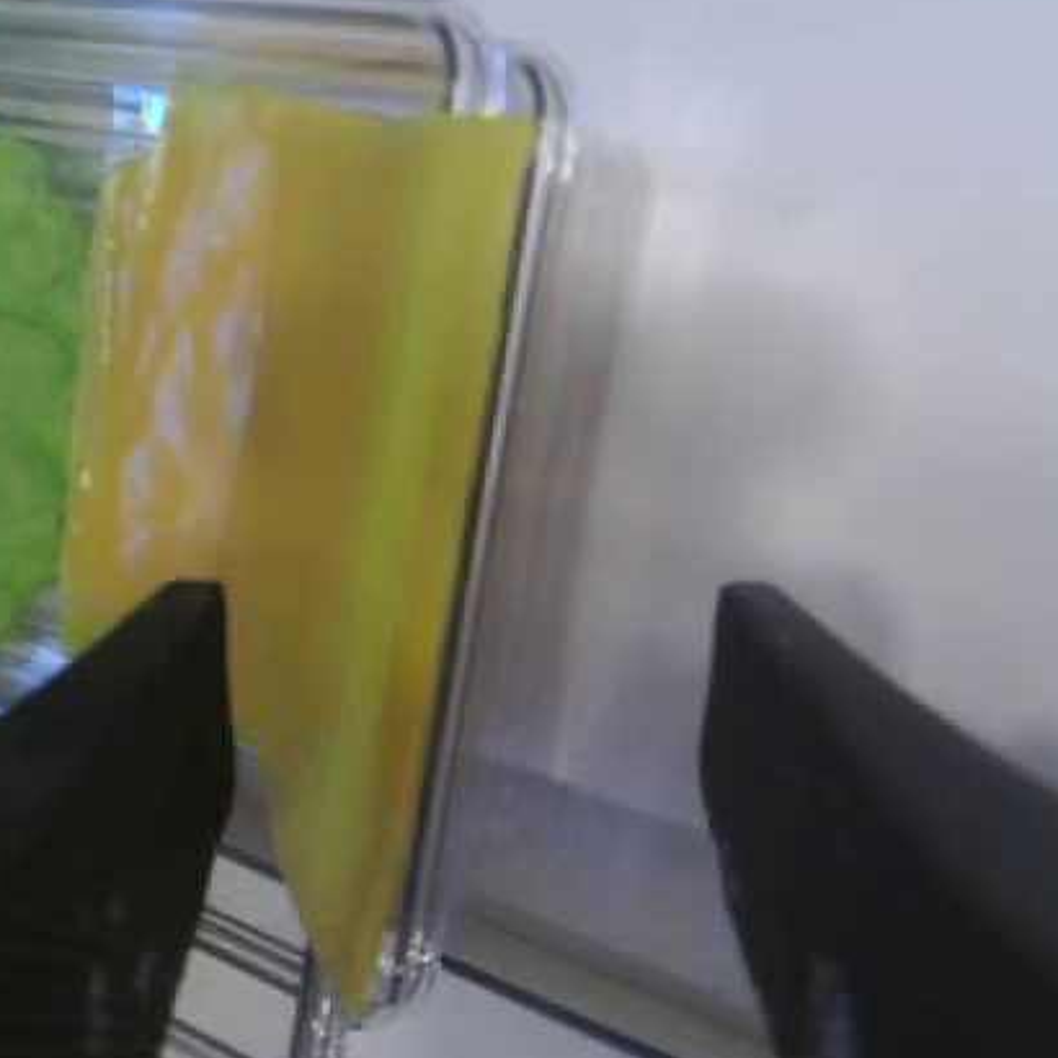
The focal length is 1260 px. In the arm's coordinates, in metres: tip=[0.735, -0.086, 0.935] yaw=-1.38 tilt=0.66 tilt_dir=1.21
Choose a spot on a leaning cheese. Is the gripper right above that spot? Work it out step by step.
Leaning cheese: pixel (300, 561)
Where the gripper would land: (782, 608)
Offset right in the image ≈ -0.042 m
Offset up in the image ≈ 0.012 m
Image right, in the arm's axes = (cos(yaw), sin(yaw)) = (cos(-1.38), sin(-1.38)) = (0.190, -0.982)
Image up, in the arm's axes = (-sin(yaw), cos(yaw)) = (0.982, 0.190)
Move = offset right · image right + offset up · image up = -0.042 · (0.190, -0.982) + 0.012 · (0.982, 0.190) = (0.004, 0.044) m
Target = tip + move = (0.735, -0.086) + (0.004, 0.044) = (0.739, -0.042) m
Length of the move = √(0.004² + 0.044²) = 0.044 m
Lined up (within 0.02 m)? 0.044 ≥ 0.02, so no
